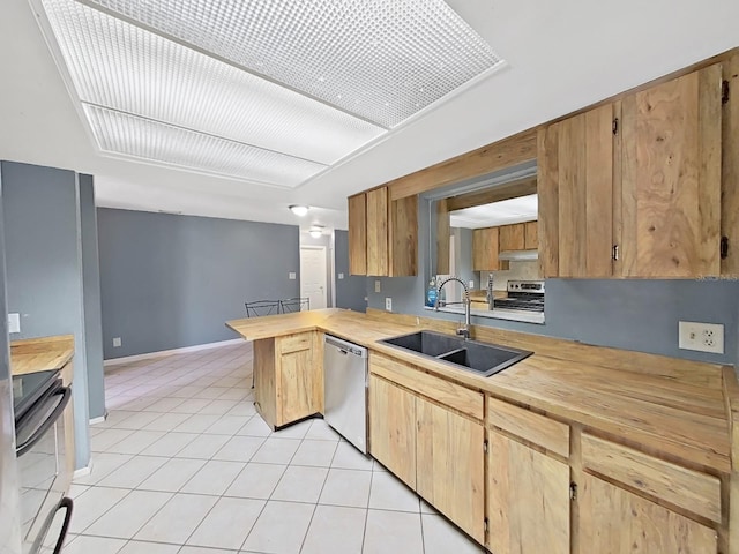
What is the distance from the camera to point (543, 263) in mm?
1494

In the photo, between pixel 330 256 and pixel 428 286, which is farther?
pixel 330 256

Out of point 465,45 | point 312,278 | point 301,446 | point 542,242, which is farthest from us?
point 312,278

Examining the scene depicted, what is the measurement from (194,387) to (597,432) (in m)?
3.89

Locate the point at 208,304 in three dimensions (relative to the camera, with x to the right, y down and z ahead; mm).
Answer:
(-2852, 480, 5172)

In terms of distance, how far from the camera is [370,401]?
2102 mm

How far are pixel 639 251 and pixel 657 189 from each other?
0.78 feet

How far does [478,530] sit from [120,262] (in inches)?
212

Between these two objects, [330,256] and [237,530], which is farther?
[330,256]

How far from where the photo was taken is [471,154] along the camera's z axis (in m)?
1.94

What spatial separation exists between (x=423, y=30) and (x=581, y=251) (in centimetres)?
113

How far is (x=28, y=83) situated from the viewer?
120cm

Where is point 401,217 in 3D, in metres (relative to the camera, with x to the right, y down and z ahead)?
(0.28, -0.52, 2.54)

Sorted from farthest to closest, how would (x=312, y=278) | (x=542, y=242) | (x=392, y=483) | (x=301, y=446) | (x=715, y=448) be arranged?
(x=312, y=278), (x=301, y=446), (x=392, y=483), (x=542, y=242), (x=715, y=448)

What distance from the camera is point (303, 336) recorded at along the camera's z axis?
8.56ft

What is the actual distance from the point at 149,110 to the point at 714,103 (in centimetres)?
241

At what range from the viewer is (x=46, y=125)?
1528mm

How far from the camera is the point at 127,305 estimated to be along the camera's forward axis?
4441mm

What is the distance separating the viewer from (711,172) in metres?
1.02

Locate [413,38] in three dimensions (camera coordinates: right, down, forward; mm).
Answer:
(161, -864, 1059)

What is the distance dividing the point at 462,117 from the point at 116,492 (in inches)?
120

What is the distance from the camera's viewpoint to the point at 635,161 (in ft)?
3.84

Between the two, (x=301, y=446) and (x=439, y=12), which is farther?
(x=301, y=446)
